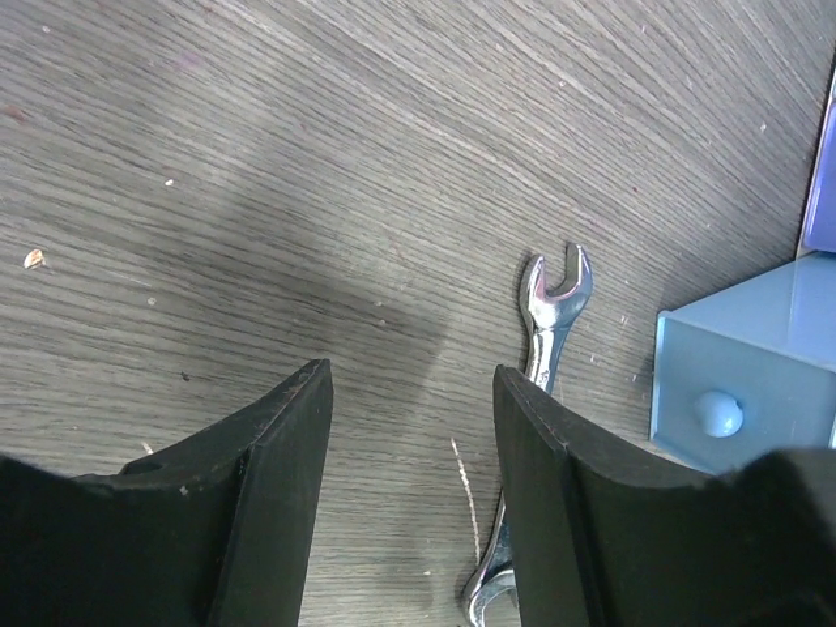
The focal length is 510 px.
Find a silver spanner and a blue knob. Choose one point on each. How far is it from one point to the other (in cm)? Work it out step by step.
Silver spanner: pixel (550, 312), depth ≈ 19.8 cm
Blue knob: pixel (719, 410), depth ≈ 21.2 cm
Difference across the image ≈ 8.5 cm
Depth difference = 21.2 - 19.8 = 1.4 cm
Total distance = √(difference across the image² + depth difference²) = √(8.5² + 1.4²) = 8.6 cm
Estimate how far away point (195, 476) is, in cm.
6.8
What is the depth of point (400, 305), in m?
0.167
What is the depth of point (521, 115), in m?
0.169
